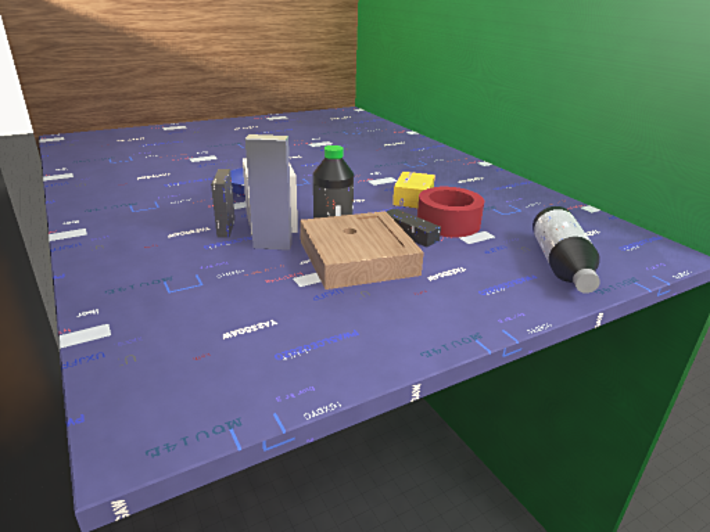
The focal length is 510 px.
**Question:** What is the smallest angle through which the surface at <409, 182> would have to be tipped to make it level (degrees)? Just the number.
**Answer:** 2

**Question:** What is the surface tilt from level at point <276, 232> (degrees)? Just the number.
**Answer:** 90

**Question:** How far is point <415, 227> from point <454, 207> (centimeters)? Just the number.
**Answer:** 7.9

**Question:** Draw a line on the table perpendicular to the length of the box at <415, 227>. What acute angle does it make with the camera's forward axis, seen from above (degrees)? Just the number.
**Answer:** 46

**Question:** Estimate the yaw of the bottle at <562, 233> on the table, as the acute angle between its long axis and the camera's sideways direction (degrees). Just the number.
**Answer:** 85

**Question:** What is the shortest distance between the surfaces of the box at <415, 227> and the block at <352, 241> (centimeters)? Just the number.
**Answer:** 0.9

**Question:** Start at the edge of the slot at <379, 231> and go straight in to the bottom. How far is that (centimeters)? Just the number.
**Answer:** 0.4

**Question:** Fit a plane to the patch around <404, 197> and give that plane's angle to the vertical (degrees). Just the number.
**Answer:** 0

